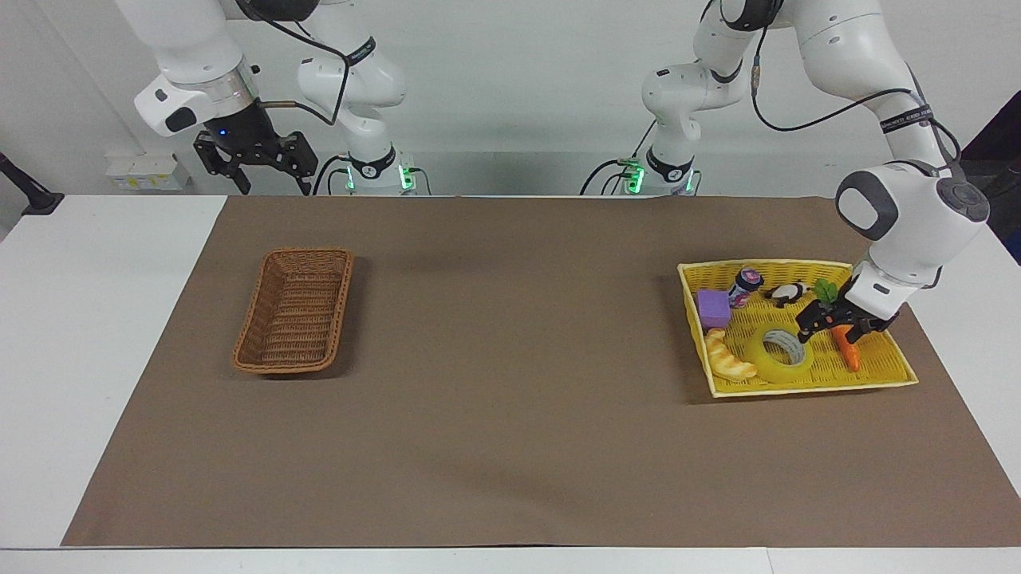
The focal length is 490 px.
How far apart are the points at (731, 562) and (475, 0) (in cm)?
153.7
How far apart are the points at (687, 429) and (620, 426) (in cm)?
12.4
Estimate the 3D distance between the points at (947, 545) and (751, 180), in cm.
155.5
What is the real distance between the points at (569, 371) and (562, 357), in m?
0.032
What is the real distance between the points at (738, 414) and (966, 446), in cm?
40.8
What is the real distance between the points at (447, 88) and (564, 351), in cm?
112.1
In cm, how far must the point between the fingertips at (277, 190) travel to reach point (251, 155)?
8.2
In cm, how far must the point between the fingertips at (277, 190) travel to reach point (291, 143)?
12.0
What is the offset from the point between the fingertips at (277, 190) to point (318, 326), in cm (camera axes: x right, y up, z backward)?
-4.1, -22.6, -26.3
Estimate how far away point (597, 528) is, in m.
0.787
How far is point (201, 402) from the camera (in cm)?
91.3
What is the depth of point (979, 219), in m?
0.622
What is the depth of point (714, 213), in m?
1.212
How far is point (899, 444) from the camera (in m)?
0.888
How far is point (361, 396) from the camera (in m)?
0.925
